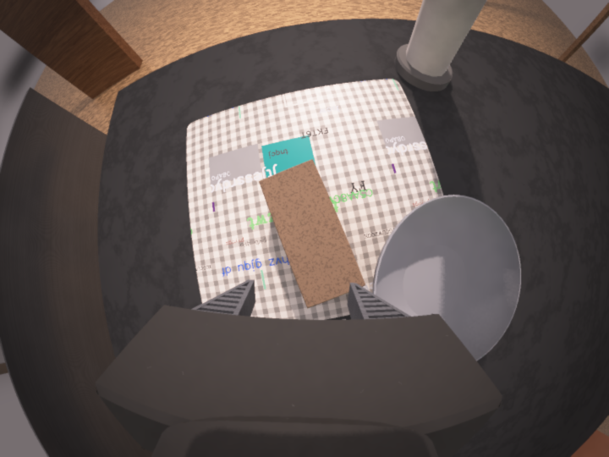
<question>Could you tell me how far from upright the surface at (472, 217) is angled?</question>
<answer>34 deg.</answer>
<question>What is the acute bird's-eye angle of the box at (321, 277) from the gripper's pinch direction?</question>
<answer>67 deg.</answer>
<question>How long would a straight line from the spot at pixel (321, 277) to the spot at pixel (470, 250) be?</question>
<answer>0.18 meters.</answer>
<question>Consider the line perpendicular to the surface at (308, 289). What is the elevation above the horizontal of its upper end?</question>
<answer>90 deg.</answer>
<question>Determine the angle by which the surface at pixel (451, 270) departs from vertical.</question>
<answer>90 deg.</answer>
